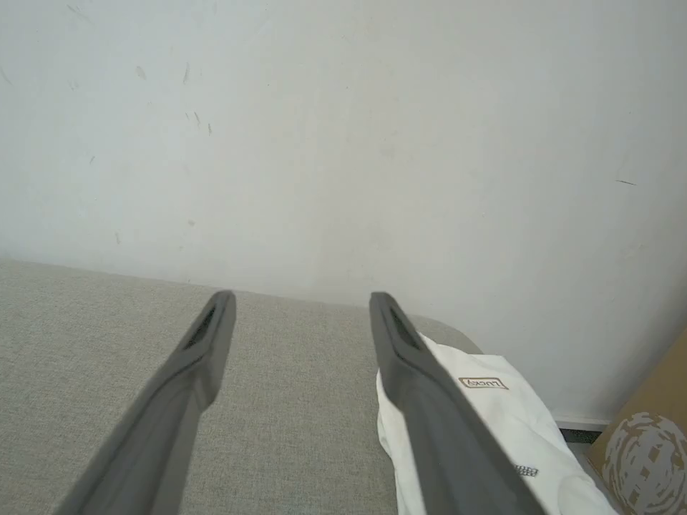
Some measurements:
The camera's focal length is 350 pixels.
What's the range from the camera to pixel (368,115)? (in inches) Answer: approximately 19.8 inches
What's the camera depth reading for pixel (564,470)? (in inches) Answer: approximately 10.8 inches
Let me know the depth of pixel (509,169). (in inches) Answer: approximately 22.2 inches
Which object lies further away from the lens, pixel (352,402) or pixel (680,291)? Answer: pixel (680,291)
